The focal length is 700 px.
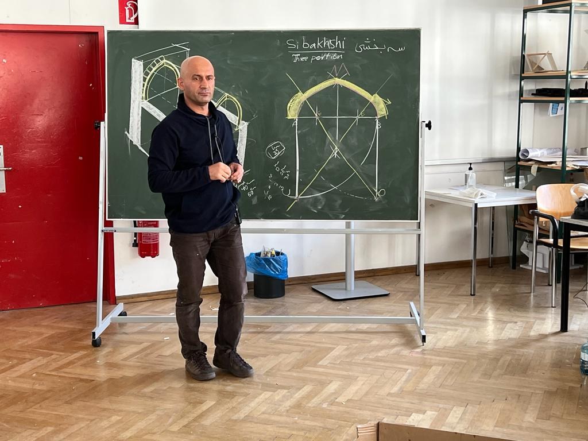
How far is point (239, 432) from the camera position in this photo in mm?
3125

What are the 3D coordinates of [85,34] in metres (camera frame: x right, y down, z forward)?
(-1.50, -1.34, 5.04)

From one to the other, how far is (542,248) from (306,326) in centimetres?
257

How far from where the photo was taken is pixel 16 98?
4.95m

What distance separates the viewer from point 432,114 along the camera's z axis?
6.15 meters

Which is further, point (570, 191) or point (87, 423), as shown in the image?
point (570, 191)

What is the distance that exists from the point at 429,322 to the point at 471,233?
1.92 m

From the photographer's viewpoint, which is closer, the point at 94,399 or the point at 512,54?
the point at 94,399

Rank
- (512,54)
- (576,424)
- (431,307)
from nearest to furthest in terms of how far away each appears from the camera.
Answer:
(576,424)
(431,307)
(512,54)

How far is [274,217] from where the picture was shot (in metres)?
4.46

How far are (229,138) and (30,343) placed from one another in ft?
6.33

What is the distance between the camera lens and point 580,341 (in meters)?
4.34

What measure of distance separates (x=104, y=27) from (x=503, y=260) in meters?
4.11

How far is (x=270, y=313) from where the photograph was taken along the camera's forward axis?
5.05 metres

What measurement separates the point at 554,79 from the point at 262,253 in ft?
10.7

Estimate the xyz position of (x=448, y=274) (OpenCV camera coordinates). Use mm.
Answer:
(1369, 477, 6207)

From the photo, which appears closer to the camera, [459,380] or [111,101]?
[459,380]

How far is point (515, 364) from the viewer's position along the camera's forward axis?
3.94 m

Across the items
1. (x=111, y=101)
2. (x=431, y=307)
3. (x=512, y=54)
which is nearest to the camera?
(x=111, y=101)

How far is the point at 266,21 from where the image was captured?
5.48 metres

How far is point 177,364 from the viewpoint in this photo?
13.1ft

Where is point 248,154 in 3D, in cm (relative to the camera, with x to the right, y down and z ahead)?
(-29, -42, 443)

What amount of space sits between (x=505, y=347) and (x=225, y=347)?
5.59ft
